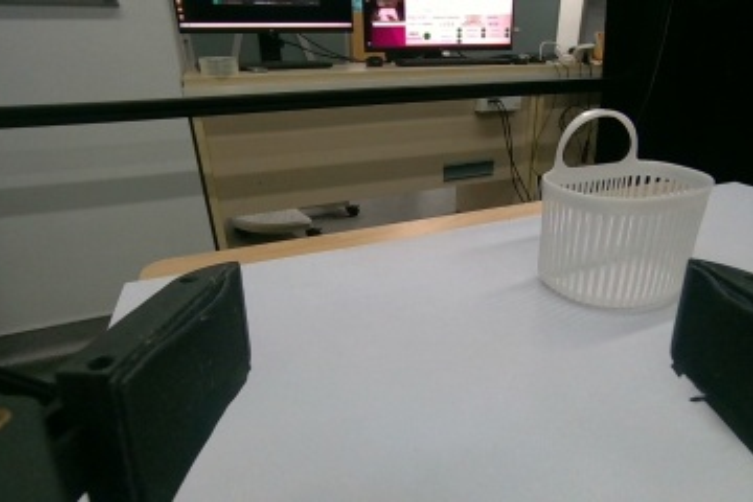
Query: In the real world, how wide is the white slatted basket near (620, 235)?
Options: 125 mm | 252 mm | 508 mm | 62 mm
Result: 125 mm
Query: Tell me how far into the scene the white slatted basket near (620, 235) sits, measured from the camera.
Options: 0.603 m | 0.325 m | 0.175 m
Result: 0.325 m
